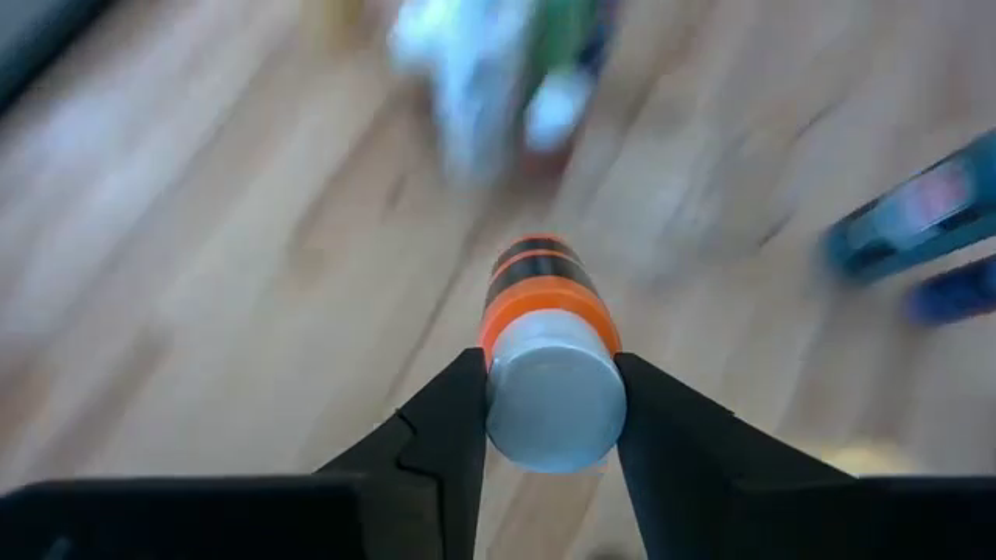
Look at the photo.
fingertips to the teal paint bottle at pixel (931, 217) along approach axis ... 17.4 centimetres.
lateral correction for the small bottle at pixel (953, 297) ... Right.
fingertip-to-orange-banded paint bottle at pixel (548, 327) distance ... 1.4 centimetres.
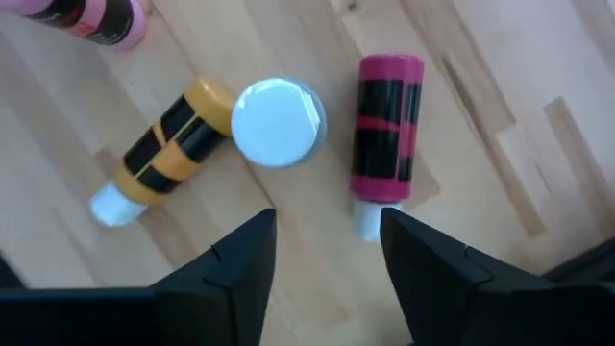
fingertips to the ochre bottle at pixel (165, 157) along approach axis ... 6.1 centimetres.
lateral correction for the pink bottle at pixel (391, 72) ... Right.
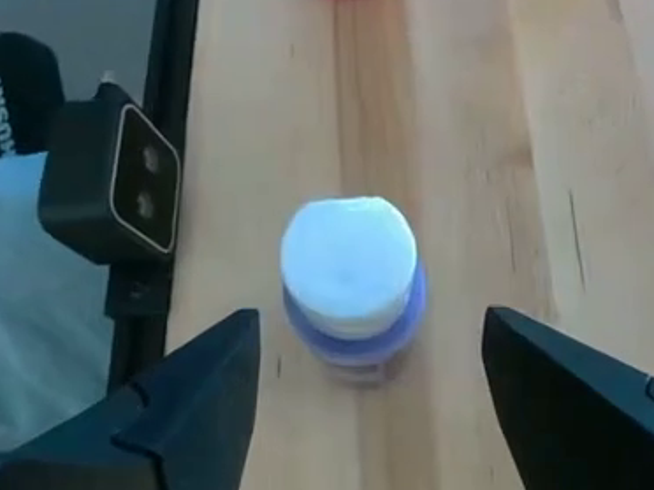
fingertips to the white cap along approach axis ... 0.8 centimetres.
